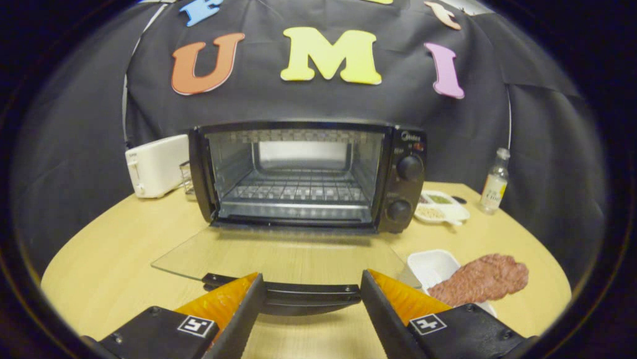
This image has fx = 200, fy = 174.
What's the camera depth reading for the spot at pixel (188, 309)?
~67 mm
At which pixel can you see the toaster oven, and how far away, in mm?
(307, 175), 474 mm
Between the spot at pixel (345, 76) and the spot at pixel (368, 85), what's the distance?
~85 mm
